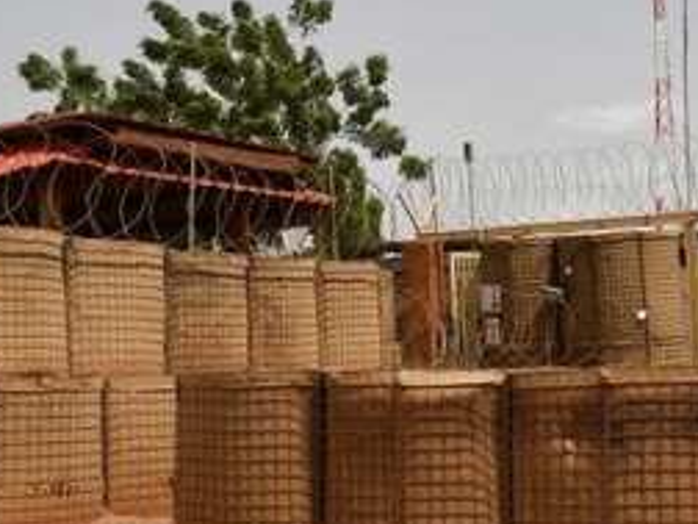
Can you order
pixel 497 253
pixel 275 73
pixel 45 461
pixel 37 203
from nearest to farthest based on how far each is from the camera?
pixel 45 461 → pixel 37 203 → pixel 497 253 → pixel 275 73

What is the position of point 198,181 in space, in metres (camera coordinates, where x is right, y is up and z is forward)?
(-1.49, 0.79, 14.70)

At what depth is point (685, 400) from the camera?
6804 millimetres

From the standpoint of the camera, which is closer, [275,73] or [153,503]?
[153,503]

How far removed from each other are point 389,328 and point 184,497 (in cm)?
559

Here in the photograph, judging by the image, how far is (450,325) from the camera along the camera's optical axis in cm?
1689

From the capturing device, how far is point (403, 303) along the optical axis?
57.3ft

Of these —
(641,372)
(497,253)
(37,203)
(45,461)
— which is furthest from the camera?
(497,253)

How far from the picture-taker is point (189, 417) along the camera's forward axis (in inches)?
309

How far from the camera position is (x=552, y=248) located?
16.5 meters

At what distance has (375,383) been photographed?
289 inches

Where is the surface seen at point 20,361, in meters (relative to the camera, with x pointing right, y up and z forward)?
(-2.22, -0.69, 10.02)

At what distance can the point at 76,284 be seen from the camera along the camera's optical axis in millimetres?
10552

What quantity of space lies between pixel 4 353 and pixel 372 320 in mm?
3892

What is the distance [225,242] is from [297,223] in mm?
922

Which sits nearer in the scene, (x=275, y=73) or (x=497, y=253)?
(x=497, y=253)

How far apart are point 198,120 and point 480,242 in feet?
33.0

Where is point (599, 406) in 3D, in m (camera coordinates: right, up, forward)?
(1.21, -0.70, 6.94)

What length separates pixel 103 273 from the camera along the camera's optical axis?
10.7 metres

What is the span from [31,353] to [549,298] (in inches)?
306

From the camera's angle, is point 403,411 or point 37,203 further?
point 37,203

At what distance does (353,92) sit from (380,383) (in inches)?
762

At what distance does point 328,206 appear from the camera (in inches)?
670
